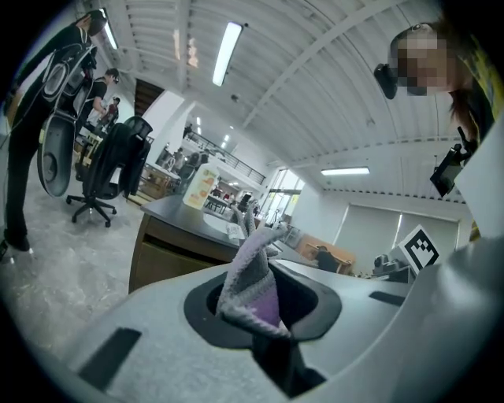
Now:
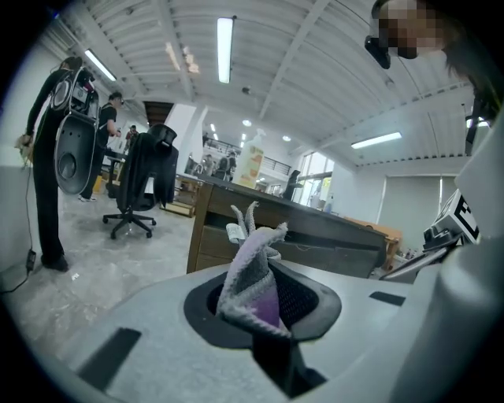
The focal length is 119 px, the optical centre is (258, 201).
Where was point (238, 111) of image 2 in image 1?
[223, 114]
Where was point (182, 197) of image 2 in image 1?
[147, 188]
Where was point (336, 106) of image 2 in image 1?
[315, 133]
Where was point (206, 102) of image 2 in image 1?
[195, 98]
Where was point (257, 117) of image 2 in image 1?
[241, 125]
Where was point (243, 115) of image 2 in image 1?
[227, 119]
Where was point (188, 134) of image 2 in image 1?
[169, 125]
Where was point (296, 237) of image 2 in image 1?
[213, 260]
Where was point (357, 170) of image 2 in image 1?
[324, 193]
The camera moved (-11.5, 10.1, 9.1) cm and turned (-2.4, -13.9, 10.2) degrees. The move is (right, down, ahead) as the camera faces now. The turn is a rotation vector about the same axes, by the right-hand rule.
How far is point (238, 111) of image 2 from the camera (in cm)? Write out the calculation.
In image 1: (223, 114)
Lens distortion: too large to triangulate
Depth by eye ~ 264.0 cm
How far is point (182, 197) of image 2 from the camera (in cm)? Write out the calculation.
In image 1: (147, 188)
Lens distortion: too large to triangulate
Depth by eye ~ 249.8 cm
